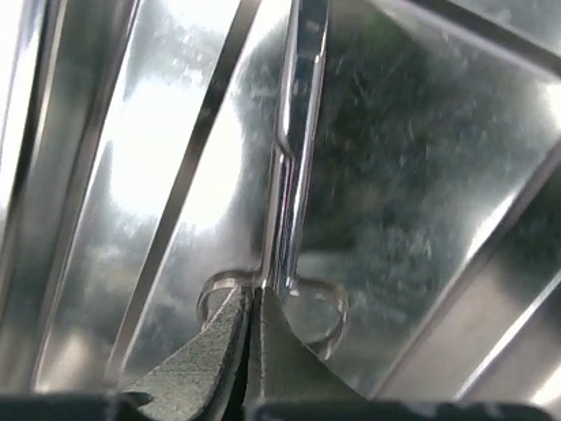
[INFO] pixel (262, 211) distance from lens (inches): 6.3
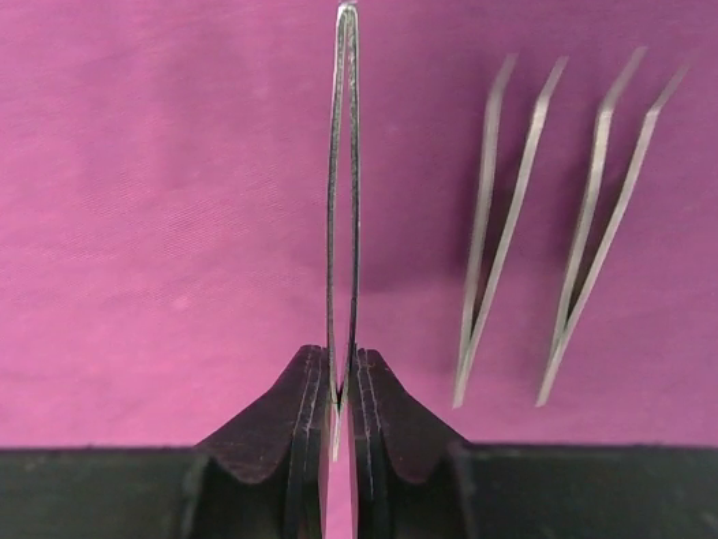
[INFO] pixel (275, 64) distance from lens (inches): 5.0
